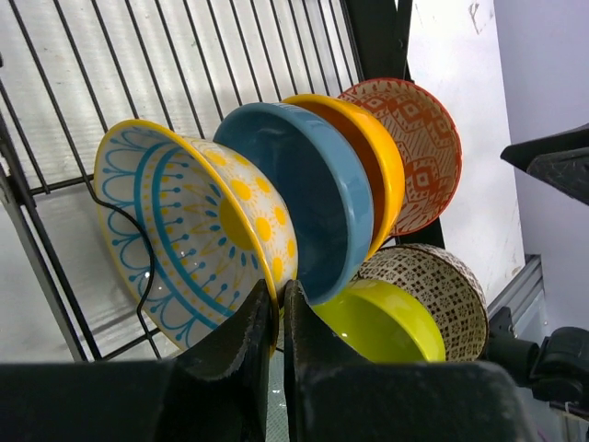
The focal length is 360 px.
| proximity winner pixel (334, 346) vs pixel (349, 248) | Pixel (334, 346). |
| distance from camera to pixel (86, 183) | 19.4 cm. |
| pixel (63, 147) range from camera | 19.0 cm. |
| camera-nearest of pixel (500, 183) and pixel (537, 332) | Pixel (500, 183). |
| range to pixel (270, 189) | 14.8 cm. |
